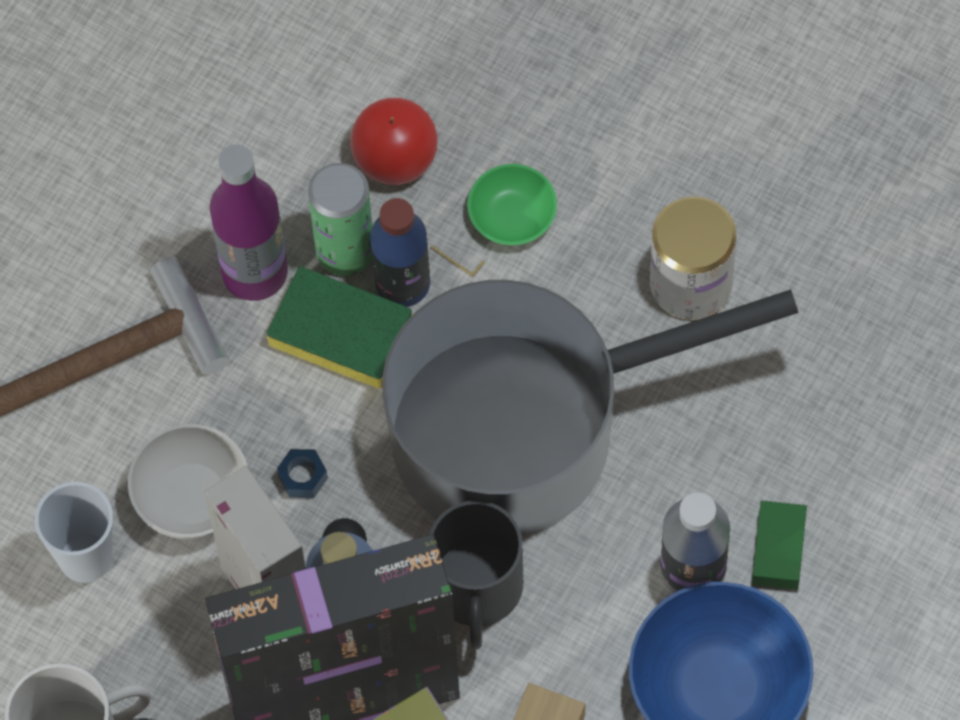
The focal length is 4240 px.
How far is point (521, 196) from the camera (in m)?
3.83
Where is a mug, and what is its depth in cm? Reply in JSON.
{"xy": [480, 563], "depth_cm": 369.8}
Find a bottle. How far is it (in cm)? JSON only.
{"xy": [247, 228], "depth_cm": 366.9}
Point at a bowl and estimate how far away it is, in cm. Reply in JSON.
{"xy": [181, 478], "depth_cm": 373.5}
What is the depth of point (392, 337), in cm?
375.7
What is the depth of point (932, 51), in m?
3.89
